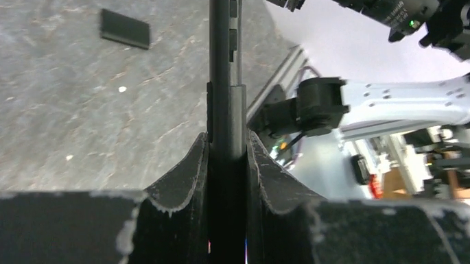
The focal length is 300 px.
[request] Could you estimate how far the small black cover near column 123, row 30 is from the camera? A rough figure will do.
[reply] Maybe 366 mm.
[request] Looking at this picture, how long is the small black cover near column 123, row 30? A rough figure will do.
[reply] Around 63 mm, longest side.
